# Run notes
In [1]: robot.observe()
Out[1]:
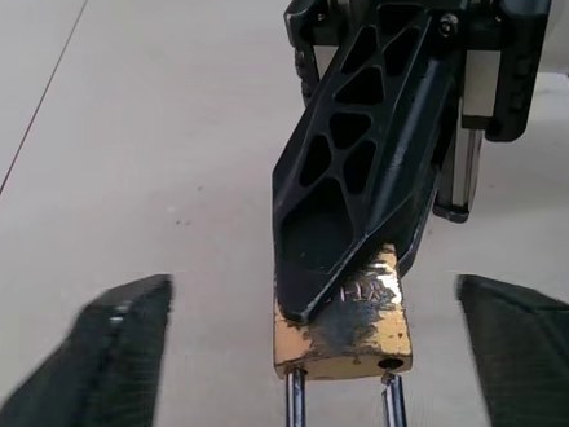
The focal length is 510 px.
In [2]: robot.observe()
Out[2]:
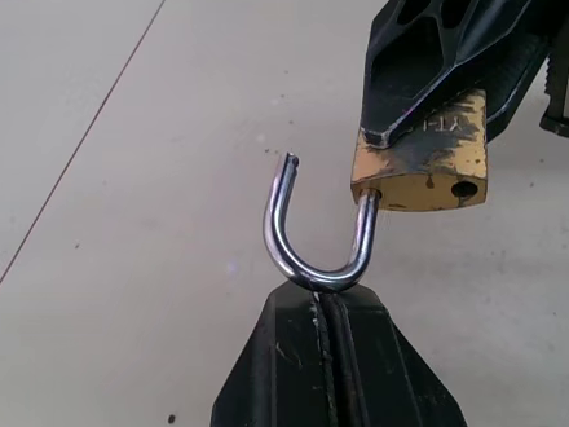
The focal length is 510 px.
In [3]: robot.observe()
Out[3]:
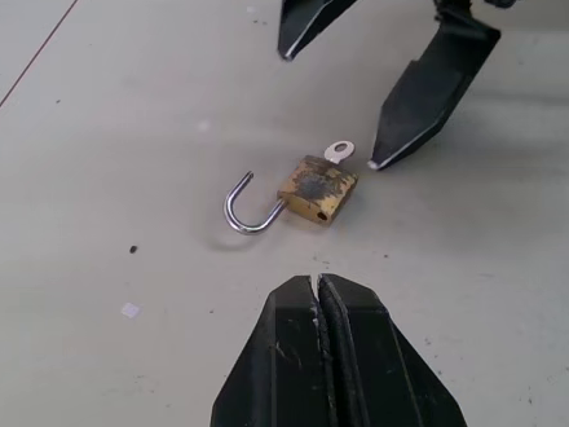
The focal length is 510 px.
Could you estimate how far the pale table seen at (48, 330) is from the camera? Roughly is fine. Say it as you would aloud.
Seventeen centimetres
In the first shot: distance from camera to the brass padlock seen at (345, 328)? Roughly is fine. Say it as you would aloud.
Nine centimetres
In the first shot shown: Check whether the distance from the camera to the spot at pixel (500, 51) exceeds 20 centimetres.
No
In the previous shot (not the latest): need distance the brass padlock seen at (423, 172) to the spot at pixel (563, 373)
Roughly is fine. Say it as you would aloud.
Fourteen centimetres
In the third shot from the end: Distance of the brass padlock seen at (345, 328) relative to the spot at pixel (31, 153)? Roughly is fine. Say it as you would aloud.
Twenty-nine centimetres
